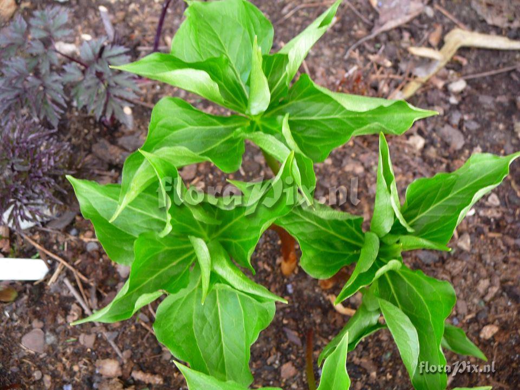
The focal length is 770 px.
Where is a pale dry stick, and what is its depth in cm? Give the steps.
Location: (90, 313)
Edge pixels: (63, 278), (125, 361)
Apparent size = √((125 - 63)² + (361 - 278)²) = 104 px
Real size ≈ 6.6 cm
Distance = focal length · real size / apparent size = 770 · 6.6 / 104 = 48.9 cm
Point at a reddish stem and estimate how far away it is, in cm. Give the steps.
Location: (286, 250)
Edge pixels: (281, 227), (291, 273)
Apparent size = √((291 - 281)² + (273 - 227)²) = 47 px
Real size ≈ 2.9 cm
Distance = focal length · real size / apparent size = 770 · 2.9 / 47 = 47.5 cm
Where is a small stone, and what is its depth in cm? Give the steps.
Location: (147, 377)
Edge pixels: (131, 374), (163, 382)
Apparent size = √((163 - 131)² + (382 - 374)²) = 33 px
Real size ≈ 2.0 cm
Distance = focal length · real size / apparent size = 770 · 2.0 / 33 = 46.7 cm
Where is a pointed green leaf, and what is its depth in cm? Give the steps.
Location: (340, 116)
Edge pixels: (265, 115), (434, 113)
Apparent size = √((434 - 265)² + (115 - 113)²) = 169 px
Real size ≈ 8.6 cm
Distance = focal length · real size / apparent size = 770 · 8.6 / 169 = 39.2 cm
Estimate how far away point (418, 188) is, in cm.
39.6
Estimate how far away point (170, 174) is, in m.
0.364
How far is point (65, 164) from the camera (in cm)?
48.8
